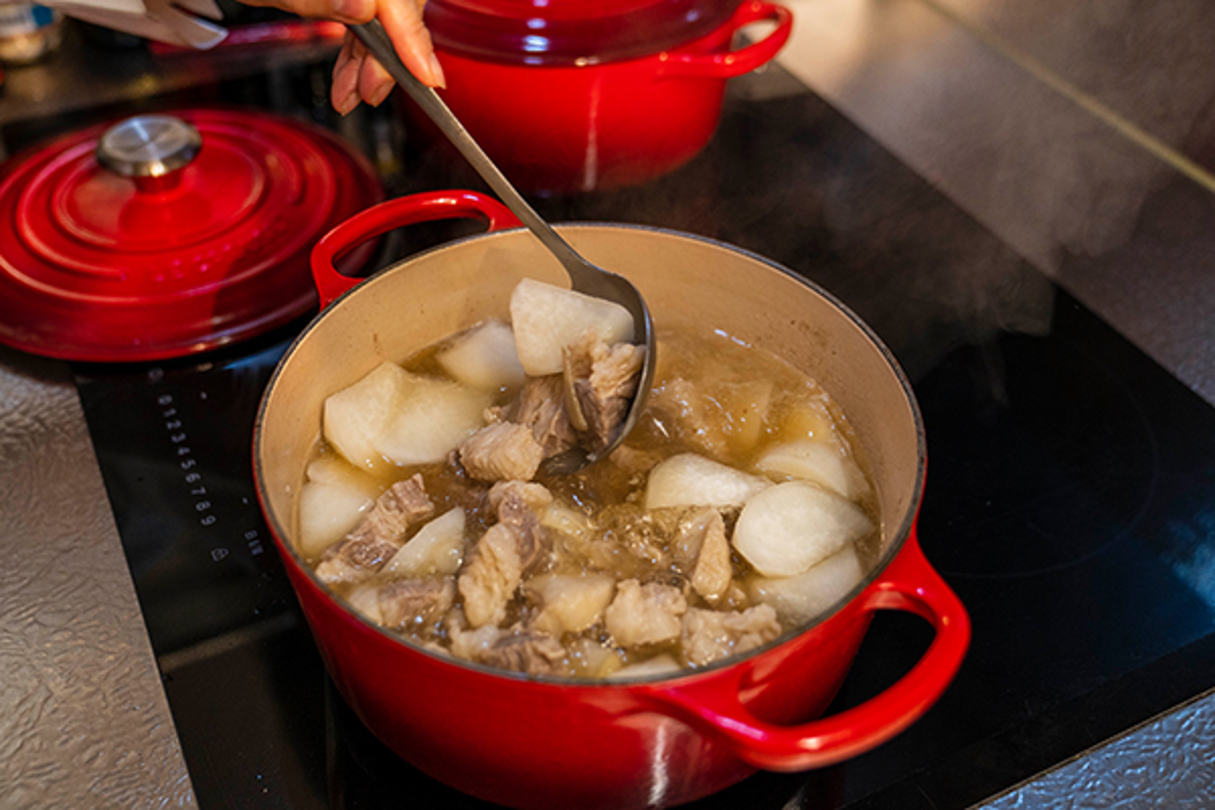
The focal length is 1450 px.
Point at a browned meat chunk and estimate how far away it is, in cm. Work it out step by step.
Location: (602, 385)
Edges: (600, 448), (604, 341)
Apparent size = √((604 − 600)² + (448 − 341)²) = 107 px
True size ≈ 3.8 cm
Depth = focal length × true size / apparent size = 1450 × 3.8 / 107 = 51.5 cm
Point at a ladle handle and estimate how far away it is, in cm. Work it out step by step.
Location: (462, 140)
Edges: (359, 25), (580, 272)
Apparent size = √((580 − 359)² + (272 − 25)²) = 331 px
True size ≈ 11.9 cm
Depth = focal length × true size / apparent size = 1450 × 11.9 / 331 = 52.1 cm
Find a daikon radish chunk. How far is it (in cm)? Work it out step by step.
Location: (796, 527)
Edges: (732, 541), (867, 515)
Apparent size = √((867 − 732)² + (541 − 515)²) = 137 px
True size ≈ 4.7 cm
Depth = focal length × true size / apparent size = 1450 × 4.7 / 137 = 49.7 cm
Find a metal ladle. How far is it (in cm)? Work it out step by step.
Location: (543, 231)
Edges: (377, 21), (640, 410)
Apparent size = √((640 − 377)² + (410 − 21)²) = 470 px
True size ≈ 17.1 cm
Depth = focal length × true size / apparent size = 1450 × 17.1 / 470 = 52.8 cm
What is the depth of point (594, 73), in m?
0.611
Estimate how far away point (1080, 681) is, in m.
0.489
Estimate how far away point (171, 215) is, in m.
0.622
